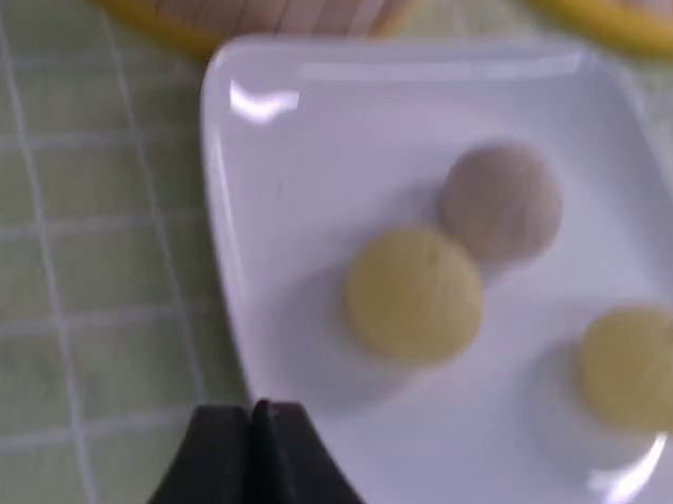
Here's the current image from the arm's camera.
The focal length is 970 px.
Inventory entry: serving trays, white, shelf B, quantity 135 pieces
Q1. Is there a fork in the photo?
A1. No, there isn't

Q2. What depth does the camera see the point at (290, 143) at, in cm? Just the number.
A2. 43.4

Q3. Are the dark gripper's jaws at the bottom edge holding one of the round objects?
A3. The gripper is empty, with no round object held in its jaws.

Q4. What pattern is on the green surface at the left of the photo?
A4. A grid of pale lines

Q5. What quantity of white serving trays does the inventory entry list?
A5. The entry lists 135 pieces.

